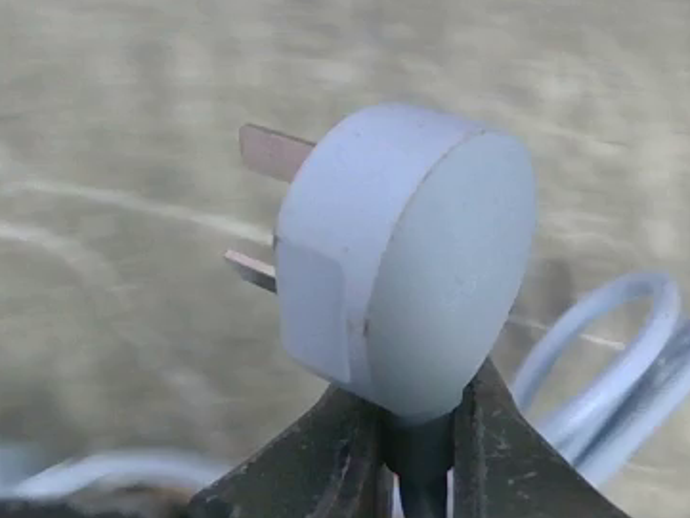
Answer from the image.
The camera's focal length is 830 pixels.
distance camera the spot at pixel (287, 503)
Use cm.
approx. 8.0cm

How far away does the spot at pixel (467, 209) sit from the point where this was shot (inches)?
approx. 4.1in

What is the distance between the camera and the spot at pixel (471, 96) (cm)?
approx. 31.8cm

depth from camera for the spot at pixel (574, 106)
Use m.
approx. 0.314m

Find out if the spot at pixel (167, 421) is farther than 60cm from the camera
no

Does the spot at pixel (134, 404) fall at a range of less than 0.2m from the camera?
no

